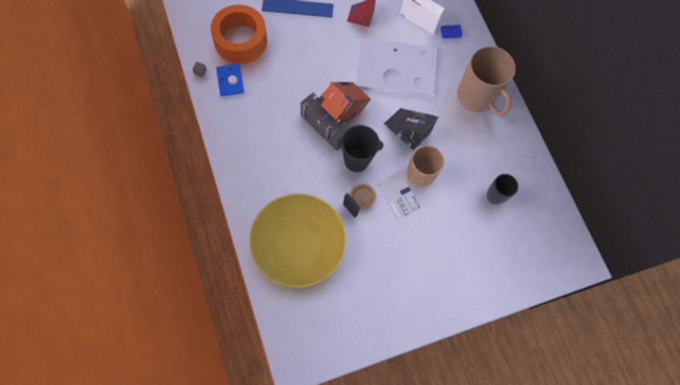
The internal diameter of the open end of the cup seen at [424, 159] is 57 millimetres.
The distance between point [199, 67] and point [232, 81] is 74 millimetres.
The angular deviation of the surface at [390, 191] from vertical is 90 deg.
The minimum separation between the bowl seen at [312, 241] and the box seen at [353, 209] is 31 millimetres.
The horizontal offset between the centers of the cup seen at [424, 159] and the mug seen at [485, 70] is 220 millimetres.
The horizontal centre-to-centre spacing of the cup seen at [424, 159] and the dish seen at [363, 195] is 130 millimetres.
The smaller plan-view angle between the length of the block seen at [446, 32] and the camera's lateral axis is 5 deg.
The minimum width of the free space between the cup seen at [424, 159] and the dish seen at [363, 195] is 74 millimetres.
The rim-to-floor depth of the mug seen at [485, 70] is 111 millimetres.
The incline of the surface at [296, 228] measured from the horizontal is 3 deg.
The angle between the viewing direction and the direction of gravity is 19 deg.
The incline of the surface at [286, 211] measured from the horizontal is 46 deg.
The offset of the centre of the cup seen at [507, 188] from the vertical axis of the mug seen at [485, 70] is 226 millimetres.
